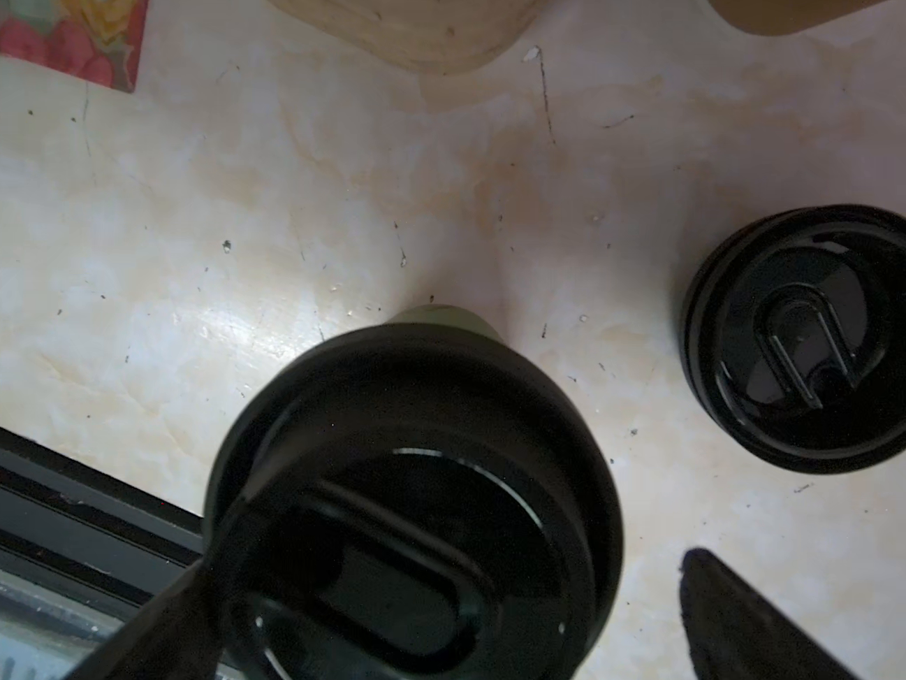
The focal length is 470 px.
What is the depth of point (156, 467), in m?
0.221
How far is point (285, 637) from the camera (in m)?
0.089
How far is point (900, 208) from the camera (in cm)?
19.2
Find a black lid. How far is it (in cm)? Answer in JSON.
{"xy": [828, 319], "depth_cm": 18.2}
